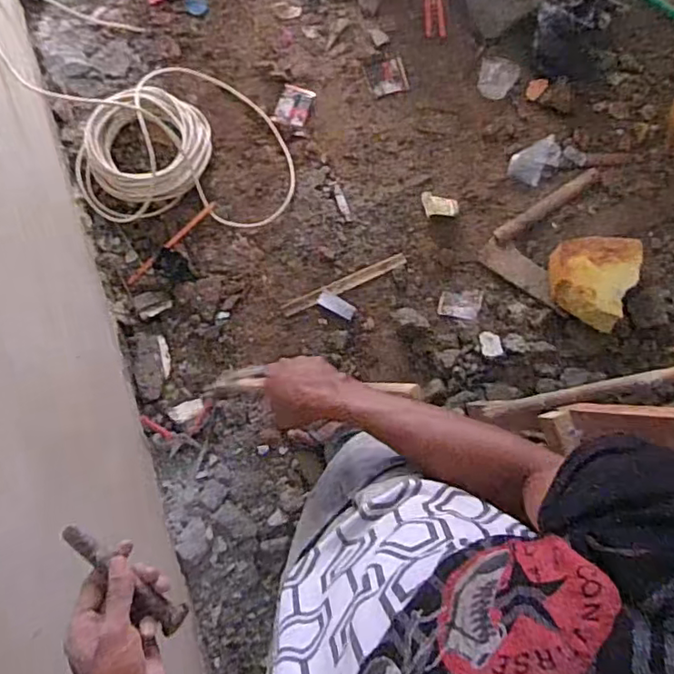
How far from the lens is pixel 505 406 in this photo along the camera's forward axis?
1174 mm

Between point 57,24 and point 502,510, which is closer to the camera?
point 502,510

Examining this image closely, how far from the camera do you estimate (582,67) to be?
1615mm

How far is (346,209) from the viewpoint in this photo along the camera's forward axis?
1547 mm

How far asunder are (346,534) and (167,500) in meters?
0.989

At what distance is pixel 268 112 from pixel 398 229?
0.470 m

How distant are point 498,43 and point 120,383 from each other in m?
1.331

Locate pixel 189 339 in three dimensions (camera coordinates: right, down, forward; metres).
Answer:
(-0.370, 0.006, 1.477)

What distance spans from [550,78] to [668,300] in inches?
26.69

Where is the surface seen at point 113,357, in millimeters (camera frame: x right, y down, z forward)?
(-504, 46, 1332)

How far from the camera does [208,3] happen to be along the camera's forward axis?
1592mm

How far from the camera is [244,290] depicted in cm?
152.0

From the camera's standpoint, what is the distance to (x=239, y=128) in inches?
61.74

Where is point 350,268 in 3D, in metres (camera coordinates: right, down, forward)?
(0.034, -0.178, 1.531)

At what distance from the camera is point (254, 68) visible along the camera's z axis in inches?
62.72

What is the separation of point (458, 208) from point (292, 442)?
0.748 metres

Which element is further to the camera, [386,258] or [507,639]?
[386,258]

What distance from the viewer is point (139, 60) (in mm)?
1553

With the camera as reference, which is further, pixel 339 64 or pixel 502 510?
pixel 339 64

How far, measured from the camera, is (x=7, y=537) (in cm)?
70.4

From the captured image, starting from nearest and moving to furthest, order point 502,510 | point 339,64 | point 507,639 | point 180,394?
point 507,639 → point 502,510 → point 180,394 → point 339,64

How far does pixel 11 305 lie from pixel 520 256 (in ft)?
3.895

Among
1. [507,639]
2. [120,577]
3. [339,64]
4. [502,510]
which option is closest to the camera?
[507,639]
